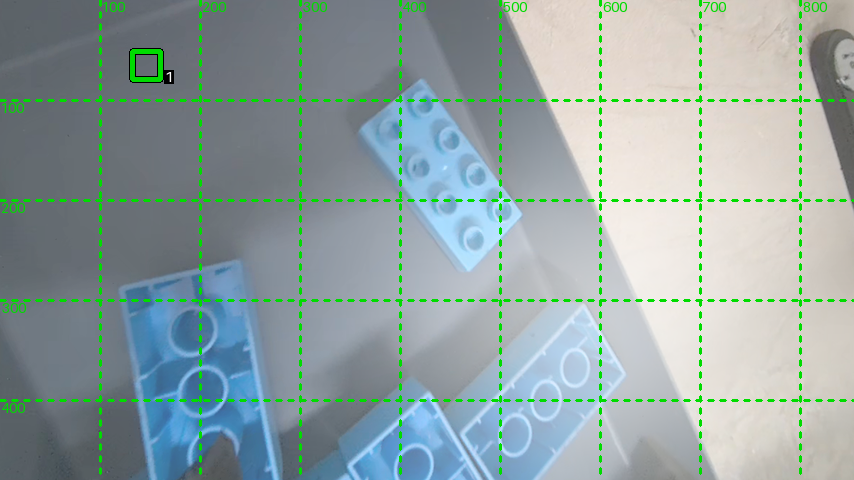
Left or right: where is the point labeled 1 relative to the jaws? left
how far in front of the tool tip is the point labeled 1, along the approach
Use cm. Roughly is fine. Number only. 10
